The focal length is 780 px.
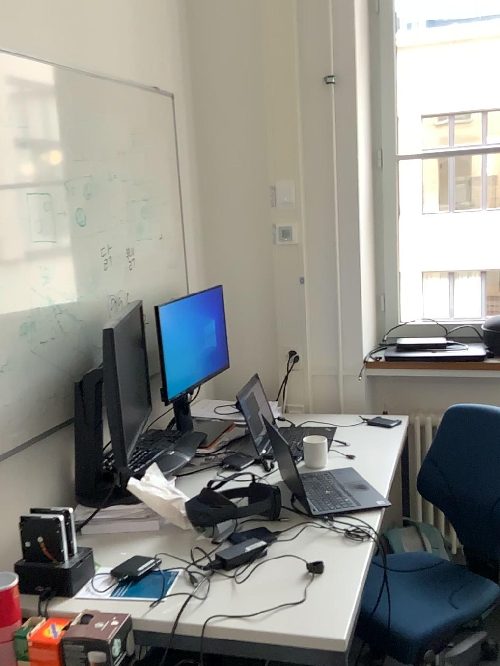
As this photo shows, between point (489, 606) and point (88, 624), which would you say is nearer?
point (88, 624)

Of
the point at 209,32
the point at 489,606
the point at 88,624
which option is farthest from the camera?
the point at 209,32

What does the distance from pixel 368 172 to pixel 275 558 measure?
1.86m

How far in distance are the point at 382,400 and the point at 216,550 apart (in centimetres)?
156

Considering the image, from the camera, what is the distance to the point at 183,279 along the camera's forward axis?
310 centimetres

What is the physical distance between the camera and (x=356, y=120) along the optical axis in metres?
3.12

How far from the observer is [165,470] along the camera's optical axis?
2.41 metres

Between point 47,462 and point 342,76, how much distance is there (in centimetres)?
186

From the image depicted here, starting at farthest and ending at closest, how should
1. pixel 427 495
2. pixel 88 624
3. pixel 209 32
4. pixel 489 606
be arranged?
pixel 209 32
pixel 427 495
pixel 489 606
pixel 88 624

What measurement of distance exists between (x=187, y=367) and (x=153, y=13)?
1.31 metres

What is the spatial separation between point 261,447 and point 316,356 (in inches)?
23.6

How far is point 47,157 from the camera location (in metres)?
2.15

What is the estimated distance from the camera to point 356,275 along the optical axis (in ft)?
10.3

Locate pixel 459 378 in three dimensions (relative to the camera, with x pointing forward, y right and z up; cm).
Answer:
(320, 86, -19)

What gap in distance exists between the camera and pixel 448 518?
2589 mm

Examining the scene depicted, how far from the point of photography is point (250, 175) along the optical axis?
320 cm

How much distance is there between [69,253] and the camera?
2261 mm

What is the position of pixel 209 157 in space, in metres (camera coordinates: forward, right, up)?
(3.24, -0.17, 0.72)

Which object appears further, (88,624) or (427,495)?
(427,495)

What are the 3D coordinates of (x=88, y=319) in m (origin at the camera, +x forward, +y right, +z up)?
(2.37, -0.49, 0.04)

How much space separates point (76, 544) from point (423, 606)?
40.4 inches

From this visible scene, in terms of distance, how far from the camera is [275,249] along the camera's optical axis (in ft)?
10.5
